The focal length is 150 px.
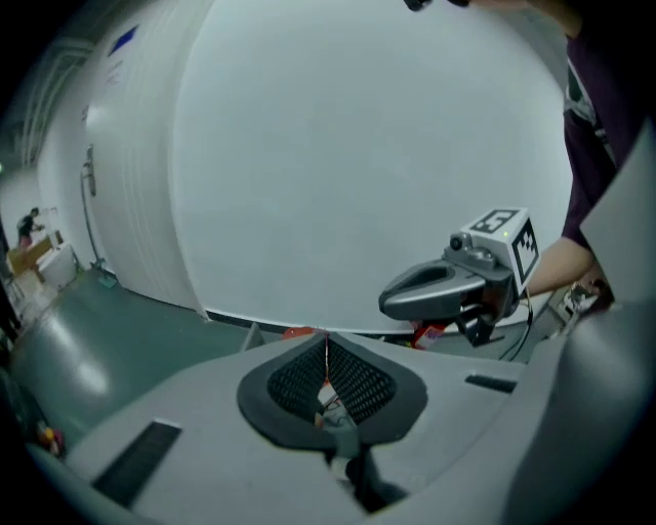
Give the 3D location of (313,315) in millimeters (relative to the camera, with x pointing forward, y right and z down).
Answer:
(789, -80, 289)

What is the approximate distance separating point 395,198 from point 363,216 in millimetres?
134

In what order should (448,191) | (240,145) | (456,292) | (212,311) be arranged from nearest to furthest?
(456,292)
(240,145)
(448,191)
(212,311)

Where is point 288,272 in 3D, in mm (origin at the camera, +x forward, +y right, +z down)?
(661, -173, 51)

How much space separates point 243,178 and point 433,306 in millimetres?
619

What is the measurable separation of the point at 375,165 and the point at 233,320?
1.07 meters

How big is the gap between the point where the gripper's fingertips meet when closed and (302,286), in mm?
602

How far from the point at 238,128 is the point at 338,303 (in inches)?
32.38

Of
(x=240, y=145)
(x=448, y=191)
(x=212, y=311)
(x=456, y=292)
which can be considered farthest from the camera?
(x=212, y=311)

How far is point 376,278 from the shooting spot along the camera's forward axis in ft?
2.19

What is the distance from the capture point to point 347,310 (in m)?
0.76

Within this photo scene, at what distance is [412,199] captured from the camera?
509 mm

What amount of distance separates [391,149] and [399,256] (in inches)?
16.17

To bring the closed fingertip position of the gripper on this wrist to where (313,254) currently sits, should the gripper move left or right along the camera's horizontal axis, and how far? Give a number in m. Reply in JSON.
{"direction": "left", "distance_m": 0.069}

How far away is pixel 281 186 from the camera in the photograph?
0.49 meters

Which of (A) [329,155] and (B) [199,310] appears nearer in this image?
(A) [329,155]

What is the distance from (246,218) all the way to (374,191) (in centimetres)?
48.1

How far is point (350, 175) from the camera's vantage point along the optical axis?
47.6 cm

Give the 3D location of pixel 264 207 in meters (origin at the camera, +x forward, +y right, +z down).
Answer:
(0.523, -0.230, -0.193)

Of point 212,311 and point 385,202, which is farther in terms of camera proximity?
point 212,311

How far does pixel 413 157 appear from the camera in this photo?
438mm

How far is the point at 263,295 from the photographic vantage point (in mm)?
727

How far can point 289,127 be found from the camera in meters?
0.40

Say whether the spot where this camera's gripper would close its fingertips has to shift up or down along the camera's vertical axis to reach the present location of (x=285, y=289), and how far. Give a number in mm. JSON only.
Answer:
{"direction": "down", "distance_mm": 83}

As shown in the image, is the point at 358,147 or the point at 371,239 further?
the point at 371,239

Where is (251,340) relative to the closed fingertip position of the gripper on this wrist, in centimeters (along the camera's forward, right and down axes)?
(33.4, -25.9, 21.0)

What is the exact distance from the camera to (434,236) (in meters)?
0.57
